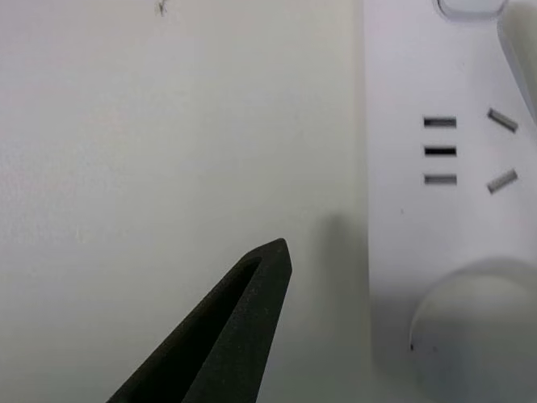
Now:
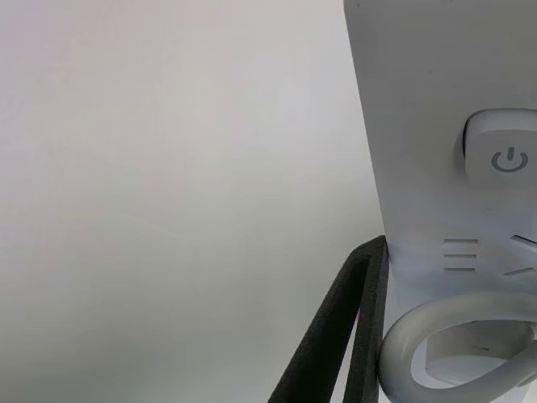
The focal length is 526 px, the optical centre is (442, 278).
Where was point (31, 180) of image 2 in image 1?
[261, 157]
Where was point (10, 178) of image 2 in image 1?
[237, 151]
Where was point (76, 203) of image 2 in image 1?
[313, 201]
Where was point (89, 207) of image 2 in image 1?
[329, 209]
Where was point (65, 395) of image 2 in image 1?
out of view
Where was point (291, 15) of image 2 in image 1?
out of view
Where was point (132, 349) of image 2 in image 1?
out of view
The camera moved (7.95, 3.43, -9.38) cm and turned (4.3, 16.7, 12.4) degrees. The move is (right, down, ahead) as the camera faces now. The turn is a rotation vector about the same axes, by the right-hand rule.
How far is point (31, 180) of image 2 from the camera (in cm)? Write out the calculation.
In image 1: (261, 157)
Lens distortion: too large to triangulate
Depth ≈ 22.2 cm
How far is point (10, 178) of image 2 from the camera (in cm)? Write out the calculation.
In image 1: (237, 151)
Lens distortion: too large to triangulate
Depth ≈ 21.9 cm
